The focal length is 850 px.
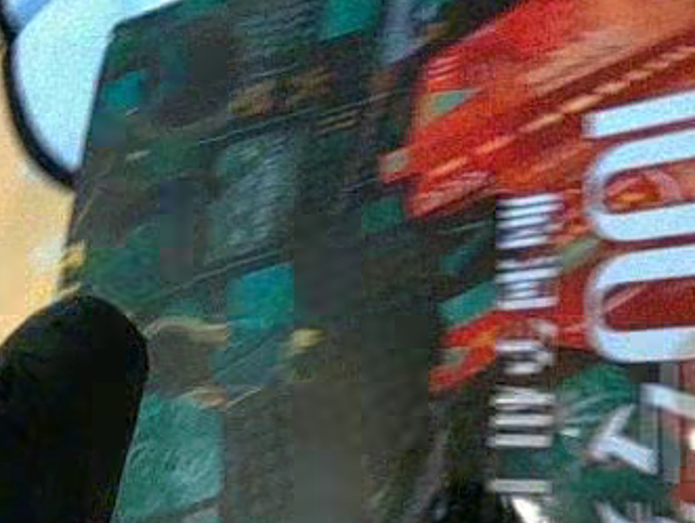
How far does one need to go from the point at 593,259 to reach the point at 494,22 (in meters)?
0.050

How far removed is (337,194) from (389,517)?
0.197 feet

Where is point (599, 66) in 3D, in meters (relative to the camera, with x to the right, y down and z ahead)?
(0.041, -0.032, 0.138)

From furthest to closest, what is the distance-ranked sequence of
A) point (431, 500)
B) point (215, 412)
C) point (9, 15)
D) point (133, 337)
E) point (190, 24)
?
point (9, 15) → point (190, 24) → point (215, 412) → point (431, 500) → point (133, 337)

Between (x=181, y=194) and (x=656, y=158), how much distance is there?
0.331 ft

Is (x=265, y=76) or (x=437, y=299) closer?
(x=437, y=299)

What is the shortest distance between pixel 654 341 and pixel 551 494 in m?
0.027

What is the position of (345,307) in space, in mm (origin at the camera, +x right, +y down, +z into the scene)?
(0, 8, 151)

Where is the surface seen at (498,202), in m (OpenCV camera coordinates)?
(0.025, -0.010, 0.140)

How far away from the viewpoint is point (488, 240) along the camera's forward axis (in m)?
0.139

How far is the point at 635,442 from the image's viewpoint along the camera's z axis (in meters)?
0.118

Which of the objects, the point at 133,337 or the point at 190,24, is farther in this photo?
the point at 190,24

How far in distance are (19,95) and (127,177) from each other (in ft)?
0.223

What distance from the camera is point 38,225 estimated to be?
22.2 cm

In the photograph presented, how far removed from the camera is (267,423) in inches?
6.03

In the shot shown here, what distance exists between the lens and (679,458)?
0.114 metres

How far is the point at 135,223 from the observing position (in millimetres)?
191

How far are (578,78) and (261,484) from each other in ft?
0.289

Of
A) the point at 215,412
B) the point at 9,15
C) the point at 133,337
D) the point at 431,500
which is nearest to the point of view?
the point at 133,337

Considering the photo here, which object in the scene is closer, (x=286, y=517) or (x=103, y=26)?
(x=286, y=517)

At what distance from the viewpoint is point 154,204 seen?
18.9cm

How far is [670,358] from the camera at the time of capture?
0.387 feet

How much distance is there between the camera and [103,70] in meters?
0.217
